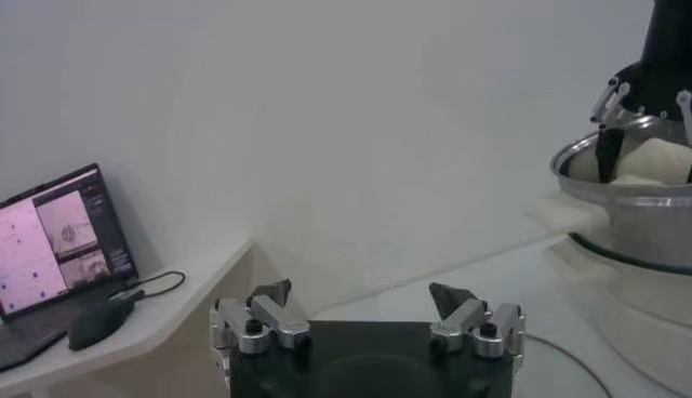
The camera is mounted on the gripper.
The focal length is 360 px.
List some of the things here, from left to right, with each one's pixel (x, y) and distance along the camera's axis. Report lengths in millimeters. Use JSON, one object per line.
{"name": "black laptop", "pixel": [64, 250], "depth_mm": 758}
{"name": "black computer mouse", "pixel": [100, 321], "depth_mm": 480}
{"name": "silver metal pot", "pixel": [652, 226], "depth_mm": 275}

